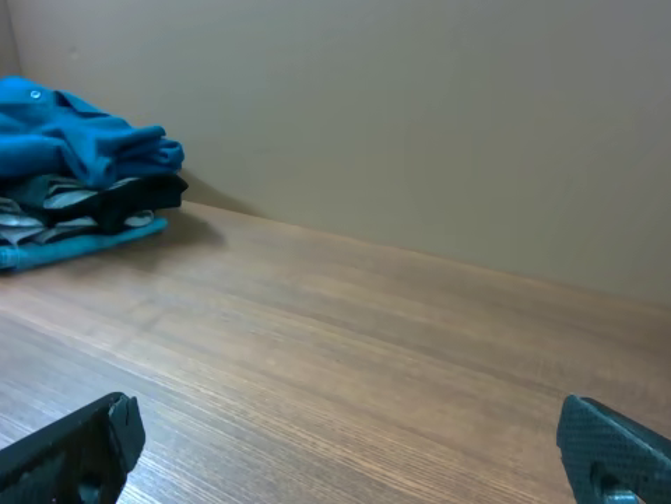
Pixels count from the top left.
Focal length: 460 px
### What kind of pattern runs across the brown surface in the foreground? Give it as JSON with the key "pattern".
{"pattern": "wood grain"}

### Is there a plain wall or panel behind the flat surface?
Yes, a plain wall or panel stands behind it.

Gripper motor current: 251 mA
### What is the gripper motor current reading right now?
The gripper motor current is 251 mA.

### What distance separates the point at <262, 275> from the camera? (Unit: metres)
0.566 m

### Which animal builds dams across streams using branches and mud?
The beaver

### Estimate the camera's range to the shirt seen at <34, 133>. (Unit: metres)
0.568 m

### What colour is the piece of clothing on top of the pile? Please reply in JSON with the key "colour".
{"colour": "blue"}

